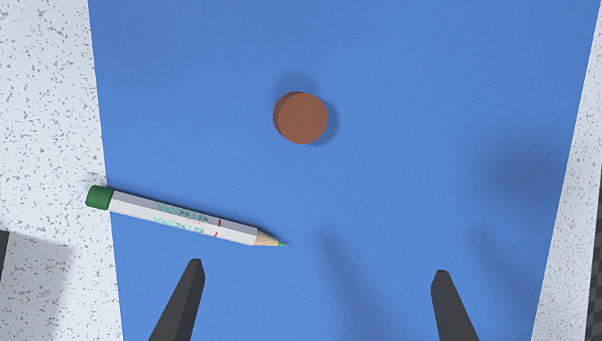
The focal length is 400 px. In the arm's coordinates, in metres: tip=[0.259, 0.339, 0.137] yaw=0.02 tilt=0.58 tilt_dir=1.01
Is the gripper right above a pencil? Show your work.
Pencil: pixel (176, 216)
Spot straight below the gripper: (261, 188)
Offset right in the image ≈ -0.041 m
Offset up in the image ≈ -0.007 m
Image right, in the arm's axes = (cos(yaw), sin(yaw)) = (cos(0.02), sin(0.02)) = (1.000, 0.020)
Image up, in the arm's axes = (-sin(yaw), cos(yaw)) = (-0.020, 1.000)
Move = offset right · image right + offset up · image up = -0.041 · (1.000, 0.020) + (-0.007) · (-0.020, 1.000) = (-0.041, -0.008) m
New position = tip + move = (0.259, 0.339) + (-0.041, -0.008) = (0.218, 0.331) m
Length of the move = √((-0.041)² + (-0.008)²) = 0.042 m
Lined up (within 0.02 m)? 0.042 ≥ 0.02, so no
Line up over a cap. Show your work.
Cap: pixel (300, 117)
Spot straight below the gripper: (261, 188)
Offset right in the image ≈ 0.015 m
Offset up in the image ≈ 0.038 m
Image right, in the arm's axes = (cos(yaw), sin(yaw)) = (cos(0.02), sin(0.02)) = (1.000, 0.020)
Image up, in the arm's axes = (-sin(yaw), cos(yaw)) = (-0.020, 1.000)
Move = offset right · image right + offset up · image up = 0.015 · (1.000, 0.020) + 0.038 · (-0.020, 1.000) = (0.014, 0.038) m
New position = tip + move = (0.259, 0.339) + (0.014, 0.038) = (0.273, 0.377) m
Length of the move = √(0.014² + 0.038²) = 0.040 m
Lined up already (within 0.02 m)? 0.040 ≥ 0.02, so no
